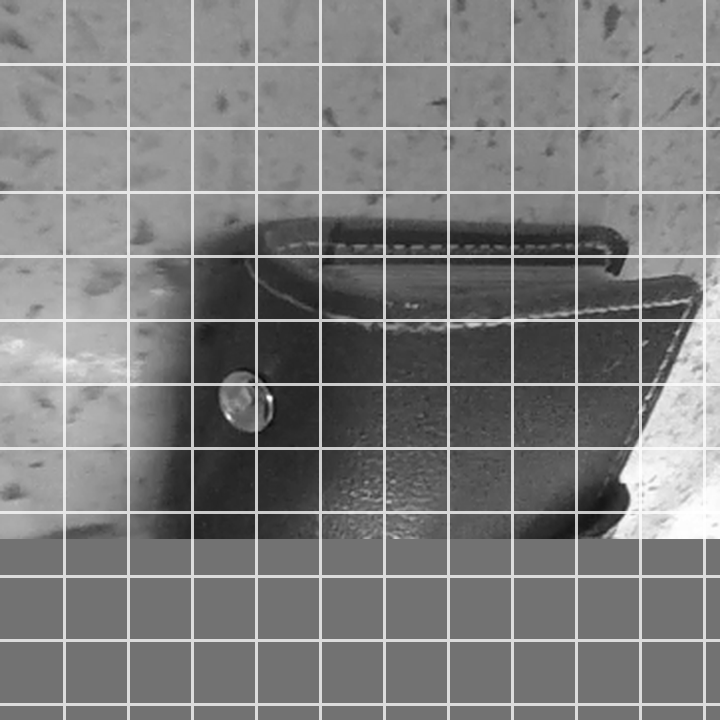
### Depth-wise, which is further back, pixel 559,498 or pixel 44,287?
Farther: pixel 559,498

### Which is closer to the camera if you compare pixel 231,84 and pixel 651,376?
Pixel 231,84 is closest.

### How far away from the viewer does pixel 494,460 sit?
Close to 96 millimetres.

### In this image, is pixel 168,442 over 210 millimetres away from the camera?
No.

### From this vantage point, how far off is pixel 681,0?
112 millimetres or so.

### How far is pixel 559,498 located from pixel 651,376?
Roughly 23 millimetres.

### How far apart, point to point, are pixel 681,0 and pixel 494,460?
71 millimetres or so.

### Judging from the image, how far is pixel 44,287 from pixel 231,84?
approx 27 millimetres

